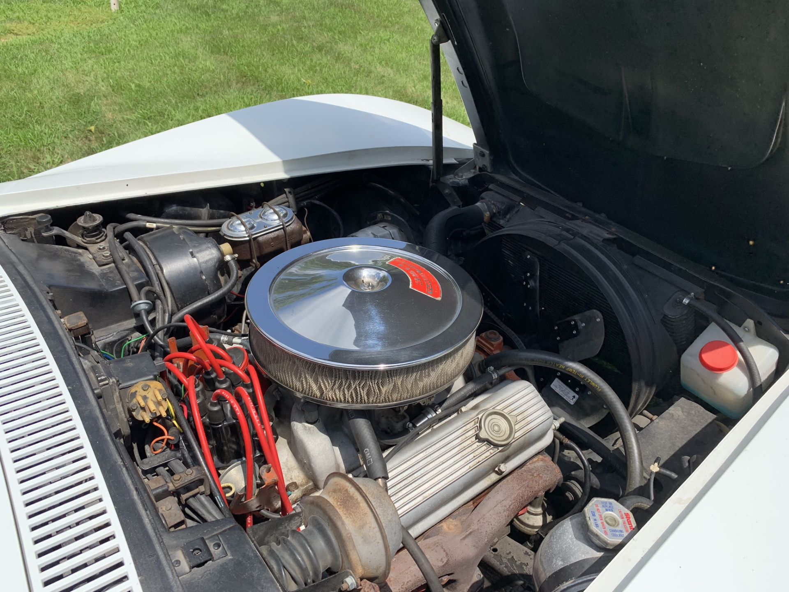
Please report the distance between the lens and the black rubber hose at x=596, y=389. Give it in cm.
It's roughly 137.1 cm from the lens.
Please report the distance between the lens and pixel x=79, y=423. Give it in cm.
It's roughly 106.6 cm from the lens.
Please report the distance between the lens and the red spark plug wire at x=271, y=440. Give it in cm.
It's roughly 124.3 cm from the lens.
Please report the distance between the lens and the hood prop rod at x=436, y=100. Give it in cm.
It's roughly 173.1 cm from the lens.
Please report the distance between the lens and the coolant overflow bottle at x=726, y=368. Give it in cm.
It's roughly 132.4 cm from the lens.
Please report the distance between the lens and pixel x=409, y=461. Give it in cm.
It's roughly 133.1 cm from the lens.
